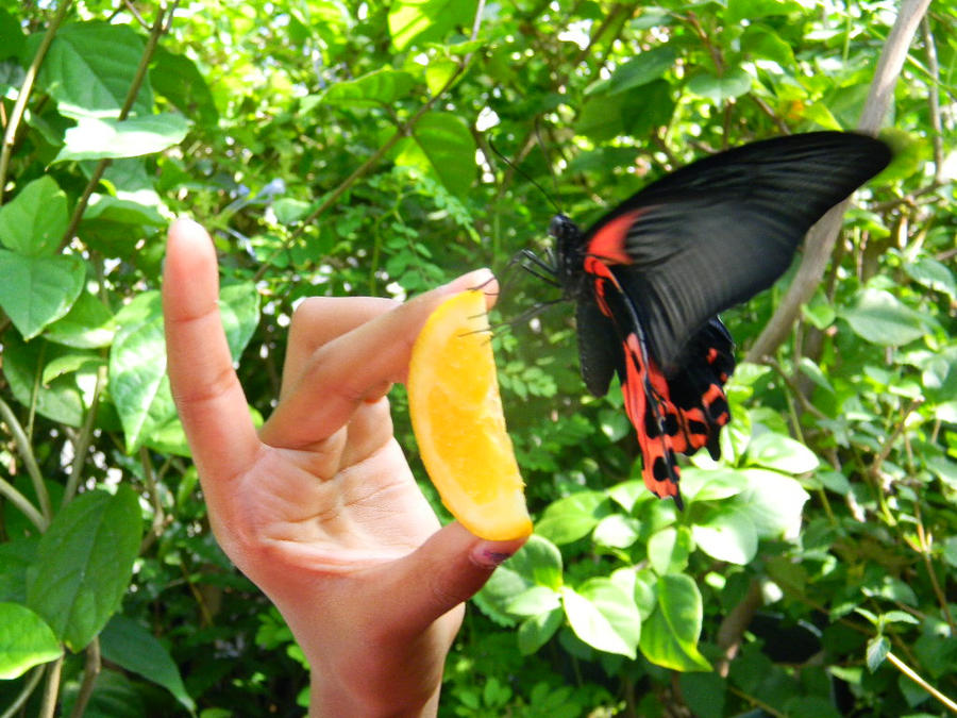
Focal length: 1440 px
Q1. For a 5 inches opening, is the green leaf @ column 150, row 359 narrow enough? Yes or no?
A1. Yes.

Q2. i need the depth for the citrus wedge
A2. About 14.6 inches.

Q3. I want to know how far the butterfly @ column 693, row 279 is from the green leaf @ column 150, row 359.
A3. About 9.6 inches.

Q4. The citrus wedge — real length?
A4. About 2.4 inches.

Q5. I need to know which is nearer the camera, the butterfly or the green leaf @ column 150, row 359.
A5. The butterfly.

